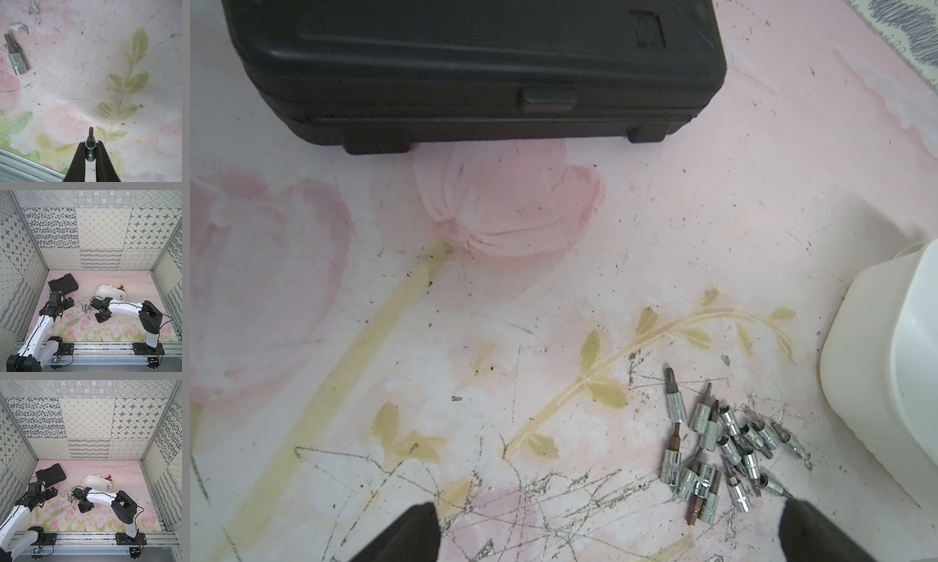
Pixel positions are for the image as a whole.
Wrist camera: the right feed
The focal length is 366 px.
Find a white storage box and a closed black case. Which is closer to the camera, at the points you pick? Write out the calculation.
White storage box: at (849, 366), depth: about 27.6 cm
Closed black case: at (461, 67), depth: about 15.4 cm
Compare the depths: 15.4 < 27.6
Closer to the camera: closed black case
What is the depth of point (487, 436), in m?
0.20
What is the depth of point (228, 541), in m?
0.15
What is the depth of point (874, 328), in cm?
26.9
